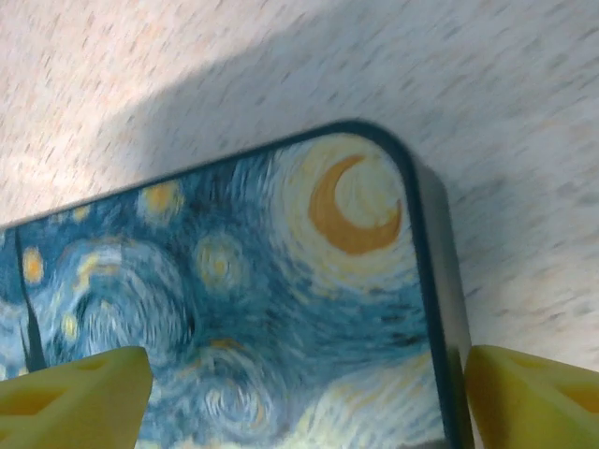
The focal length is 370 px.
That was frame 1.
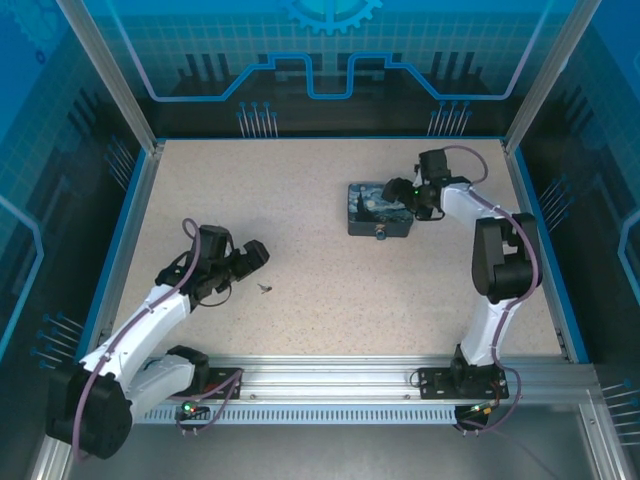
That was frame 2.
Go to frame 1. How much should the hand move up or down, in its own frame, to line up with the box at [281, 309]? 1.5 centimeters up
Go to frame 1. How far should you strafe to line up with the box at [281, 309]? 0.6 centimeters left
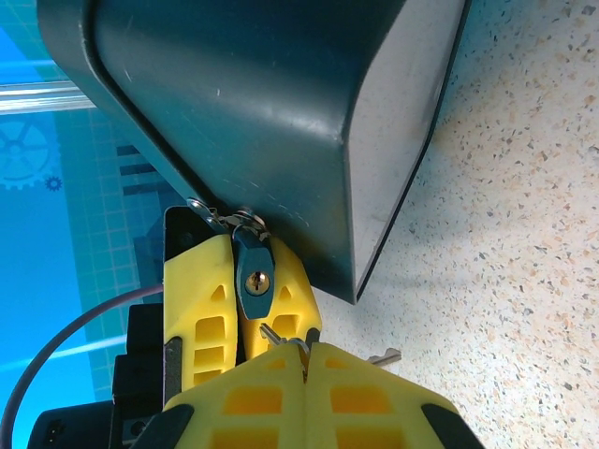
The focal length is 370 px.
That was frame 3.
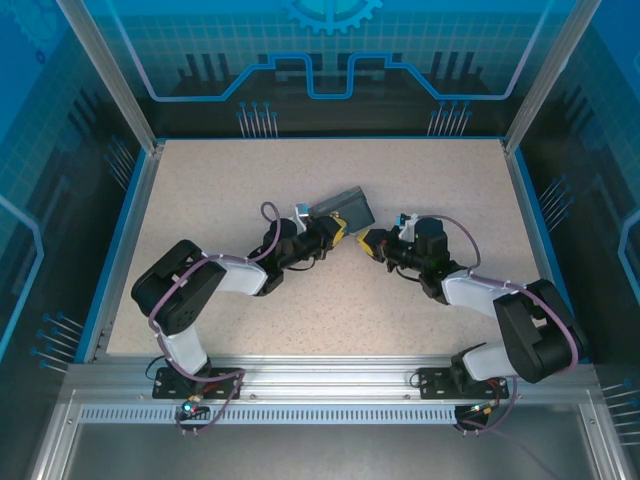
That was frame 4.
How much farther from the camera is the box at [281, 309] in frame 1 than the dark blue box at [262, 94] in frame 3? 2.1 centimeters
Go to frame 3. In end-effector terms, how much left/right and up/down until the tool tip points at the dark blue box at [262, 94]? 0.9 centimeters left, 6.4 centimeters up
